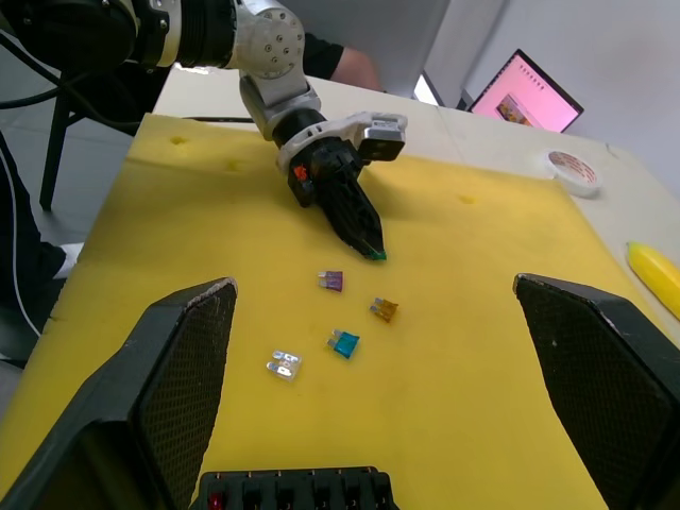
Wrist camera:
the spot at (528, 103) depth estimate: 103.3 cm
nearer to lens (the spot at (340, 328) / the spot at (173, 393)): the spot at (173, 393)
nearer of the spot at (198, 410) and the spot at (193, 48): the spot at (198, 410)
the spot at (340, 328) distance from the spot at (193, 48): 23.5 cm
